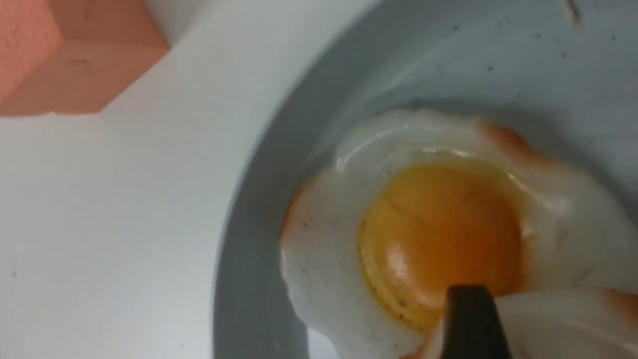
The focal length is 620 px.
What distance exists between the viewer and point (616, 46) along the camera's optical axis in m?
0.13

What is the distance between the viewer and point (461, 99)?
145 mm

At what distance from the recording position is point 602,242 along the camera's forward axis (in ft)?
0.41

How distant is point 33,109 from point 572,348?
0.16m

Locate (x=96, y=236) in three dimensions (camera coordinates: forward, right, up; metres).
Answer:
(0.214, -0.074, -0.019)

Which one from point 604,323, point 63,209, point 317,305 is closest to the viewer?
point 604,323

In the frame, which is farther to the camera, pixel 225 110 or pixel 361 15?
pixel 225 110

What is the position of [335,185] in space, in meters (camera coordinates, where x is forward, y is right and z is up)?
(0.159, 0.004, -0.001)

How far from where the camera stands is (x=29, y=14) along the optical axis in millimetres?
161

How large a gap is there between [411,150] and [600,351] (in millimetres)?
61

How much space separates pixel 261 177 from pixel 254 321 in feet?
0.13

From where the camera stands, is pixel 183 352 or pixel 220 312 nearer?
pixel 220 312

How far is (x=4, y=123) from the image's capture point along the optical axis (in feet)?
0.75

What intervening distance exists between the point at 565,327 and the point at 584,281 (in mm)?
13

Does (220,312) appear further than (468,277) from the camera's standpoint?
Yes

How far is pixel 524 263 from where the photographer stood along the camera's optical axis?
13.6 centimetres

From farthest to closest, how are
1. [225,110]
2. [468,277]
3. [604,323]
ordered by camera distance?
1. [225,110]
2. [468,277]
3. [604,323]

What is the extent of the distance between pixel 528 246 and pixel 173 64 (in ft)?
0.39

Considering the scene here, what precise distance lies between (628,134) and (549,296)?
41 mm

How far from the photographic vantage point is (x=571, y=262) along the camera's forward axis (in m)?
0.13

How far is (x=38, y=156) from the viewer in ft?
0.73

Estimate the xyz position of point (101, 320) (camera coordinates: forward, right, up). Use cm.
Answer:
(21.6, -7.4, -4.8)

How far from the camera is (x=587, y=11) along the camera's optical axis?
0.13 m
